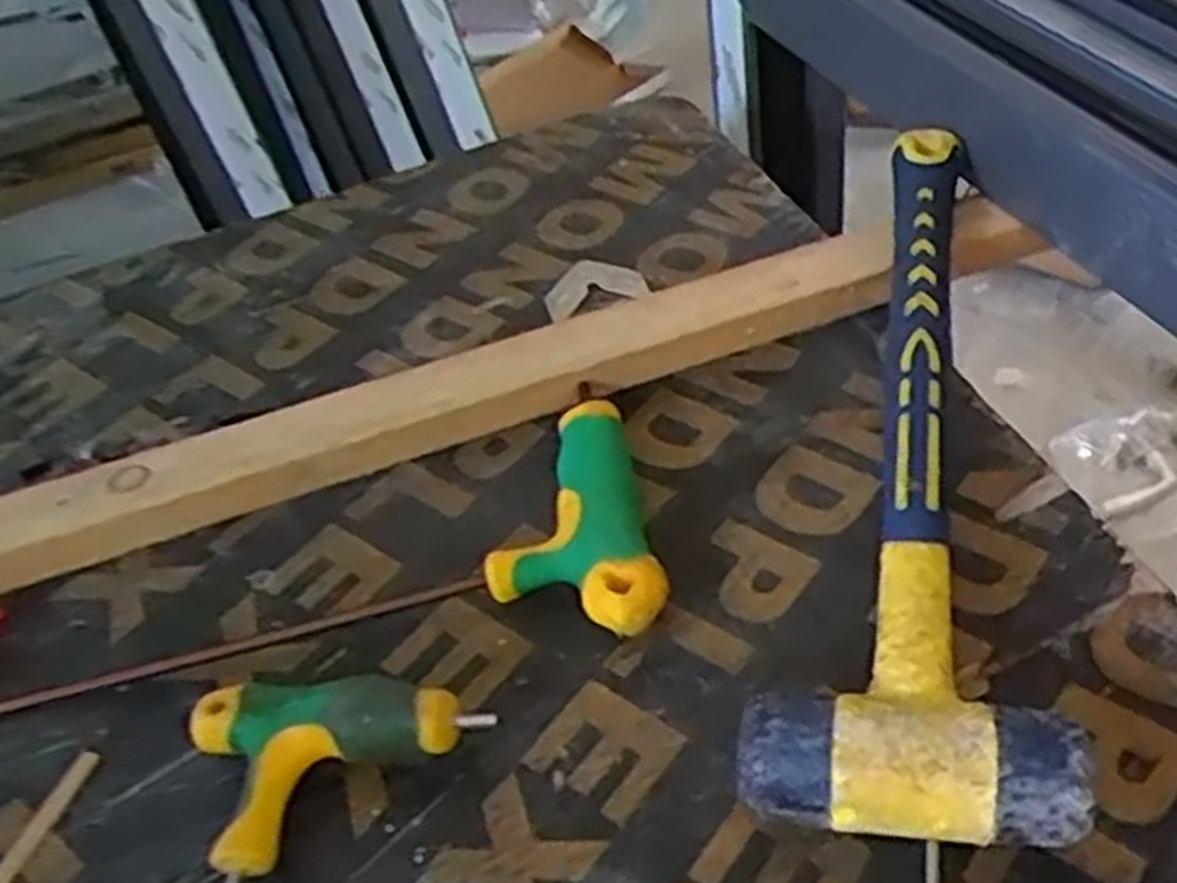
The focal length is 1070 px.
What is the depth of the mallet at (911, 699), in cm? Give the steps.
Edge pixels: (915, 128), (915, 837)
Actual span ~ 21.2 cm
Span in the image = 837 - 128 = 709 px
Distance from the camera = focal length * actual span / span in the image = 1070 * 21.2 / 709 = 32.0 cm
